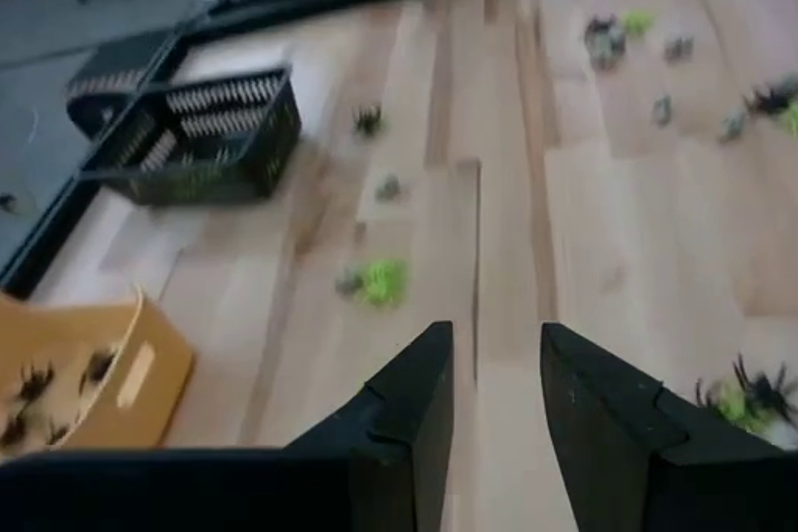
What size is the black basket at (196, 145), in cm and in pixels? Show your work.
True size ≈ 16.4 cm
Edges: (88, 161), (298, 129)
Apparent size = sqrt((298 - 88)^2 + (161 - 129)^2) = 212 px
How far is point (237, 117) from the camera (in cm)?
43.9
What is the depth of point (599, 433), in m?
0.07
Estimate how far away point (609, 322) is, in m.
0.26
